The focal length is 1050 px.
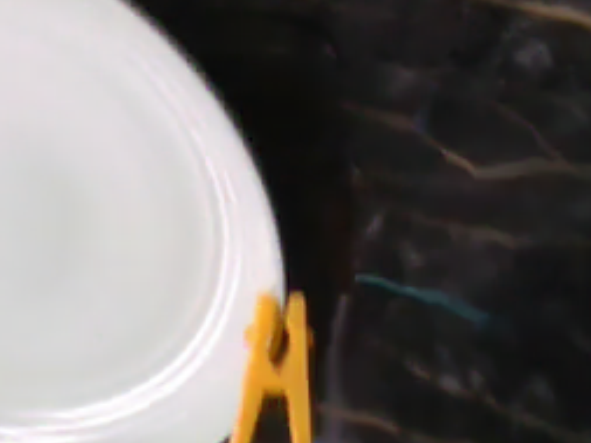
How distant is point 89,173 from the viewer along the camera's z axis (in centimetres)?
39.0

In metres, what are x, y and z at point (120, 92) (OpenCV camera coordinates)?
(-0.063, -0.047, 0.381)

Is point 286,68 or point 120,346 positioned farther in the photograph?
point 120,346

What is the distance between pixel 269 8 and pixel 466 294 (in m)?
0.127

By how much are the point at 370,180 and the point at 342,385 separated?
0.268 ft

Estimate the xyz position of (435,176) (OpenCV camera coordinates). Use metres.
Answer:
(0.051, -0.016, 0.382)

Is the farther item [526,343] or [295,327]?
[526,343]

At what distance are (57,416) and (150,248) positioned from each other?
3.06 inches

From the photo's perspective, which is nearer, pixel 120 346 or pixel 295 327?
pixel 295 327

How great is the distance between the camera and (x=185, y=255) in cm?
39.4

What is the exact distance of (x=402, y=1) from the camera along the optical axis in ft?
1.202

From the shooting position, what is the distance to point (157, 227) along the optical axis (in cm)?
39.3

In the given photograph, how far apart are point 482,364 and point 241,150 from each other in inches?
4.79

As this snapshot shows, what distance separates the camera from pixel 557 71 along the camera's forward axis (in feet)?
1.206

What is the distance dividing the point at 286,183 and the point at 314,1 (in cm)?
6.6

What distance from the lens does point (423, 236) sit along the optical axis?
38.8cm

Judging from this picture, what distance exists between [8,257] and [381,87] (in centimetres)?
15.6

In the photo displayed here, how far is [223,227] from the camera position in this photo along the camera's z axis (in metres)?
0.390

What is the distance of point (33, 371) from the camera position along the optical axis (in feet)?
1.344

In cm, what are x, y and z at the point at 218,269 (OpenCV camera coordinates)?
(-2.9, 1.8, 39.4)

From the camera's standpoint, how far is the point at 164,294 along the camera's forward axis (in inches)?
15.71
